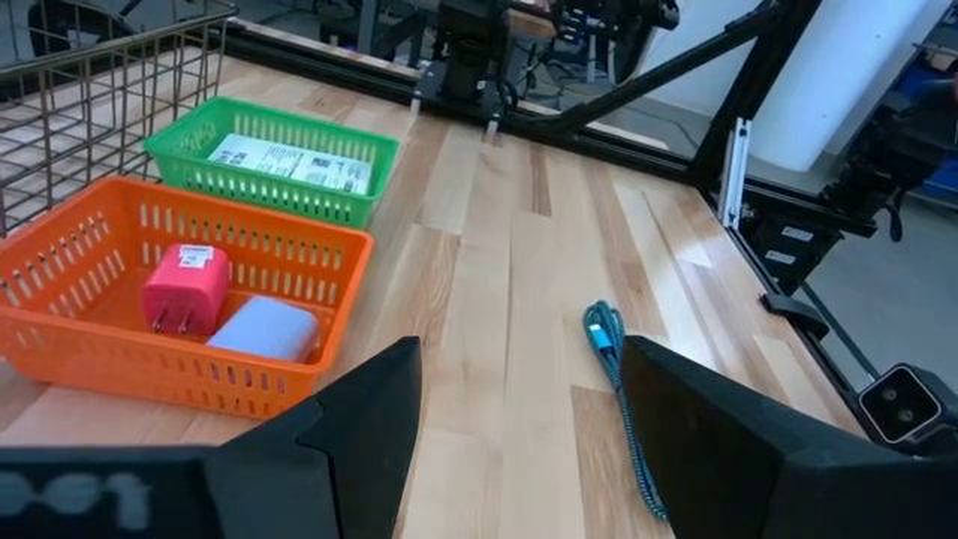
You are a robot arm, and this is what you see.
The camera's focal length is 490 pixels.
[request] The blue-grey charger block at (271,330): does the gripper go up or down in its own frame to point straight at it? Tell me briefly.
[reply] Move down.
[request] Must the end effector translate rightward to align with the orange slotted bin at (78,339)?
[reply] no
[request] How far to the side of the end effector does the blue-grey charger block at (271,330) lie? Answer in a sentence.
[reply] The left-right offset of the blue-grey charger block at (271,330) with respect to the end effector is 118mm left.
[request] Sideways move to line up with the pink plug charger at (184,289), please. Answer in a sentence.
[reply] The left/right gap between the gripper fingers and the pink plug charger at (184,289) measures 163mm left.
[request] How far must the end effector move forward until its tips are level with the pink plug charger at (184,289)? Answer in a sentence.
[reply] Along the gripper's pointing direction, the pink plug charger at (184,289) lies ahead of the fingertips by 133mm.
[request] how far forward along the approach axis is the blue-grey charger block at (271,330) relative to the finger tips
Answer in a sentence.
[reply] Projected onto the approach axis, the distance from the fingertips to the blue-grey charger block at (271,330) comes to 125mm.
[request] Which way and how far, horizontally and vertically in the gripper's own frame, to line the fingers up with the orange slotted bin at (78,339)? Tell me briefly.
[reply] Shift 173mm left and 35mm down.
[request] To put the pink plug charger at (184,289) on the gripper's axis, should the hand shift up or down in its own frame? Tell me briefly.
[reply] Move down.
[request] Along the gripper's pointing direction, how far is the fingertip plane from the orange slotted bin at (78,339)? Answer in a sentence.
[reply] Projected onto the approach axis, the distance from the fingertips to the orange slotted bin at (78,339) comes to 76mm.
